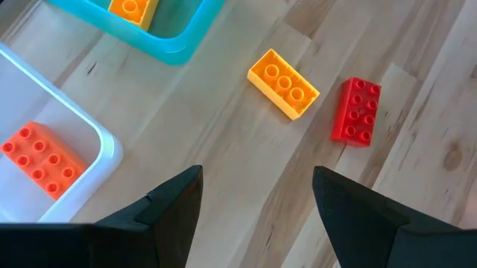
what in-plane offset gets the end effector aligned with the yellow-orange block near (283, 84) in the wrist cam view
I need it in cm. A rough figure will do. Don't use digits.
Right by three centimetres, up by two centimetres

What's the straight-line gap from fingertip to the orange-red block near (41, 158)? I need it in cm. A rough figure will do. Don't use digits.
Nineteen centimetres

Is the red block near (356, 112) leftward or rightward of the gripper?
Right

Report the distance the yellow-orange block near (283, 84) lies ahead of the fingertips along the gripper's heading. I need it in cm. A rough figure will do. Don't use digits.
Fourteen centimetres

